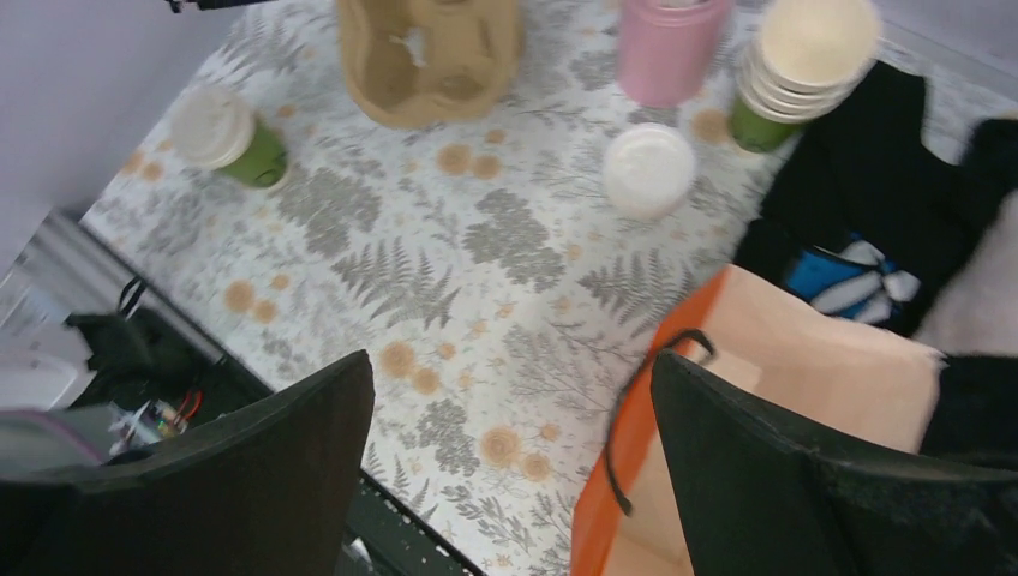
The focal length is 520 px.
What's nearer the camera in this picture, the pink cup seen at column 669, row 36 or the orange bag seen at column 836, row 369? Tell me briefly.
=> That's the orange bag.
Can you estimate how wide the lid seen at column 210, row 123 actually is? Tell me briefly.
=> Somewhere near 8.5 cm.
